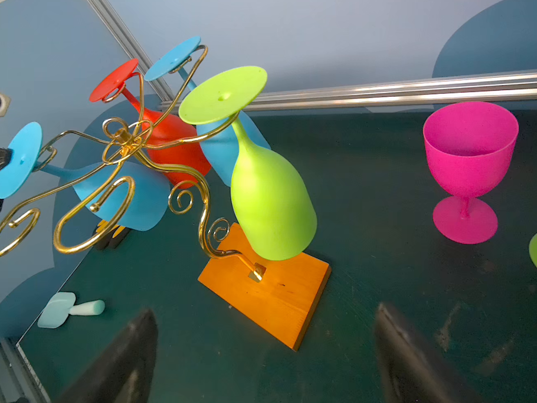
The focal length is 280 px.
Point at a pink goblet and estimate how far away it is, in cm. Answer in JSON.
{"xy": [471, 132], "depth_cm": 33.9}
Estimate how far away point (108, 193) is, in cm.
19.4
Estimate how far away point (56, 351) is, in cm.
56.9
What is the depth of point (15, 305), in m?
0.689
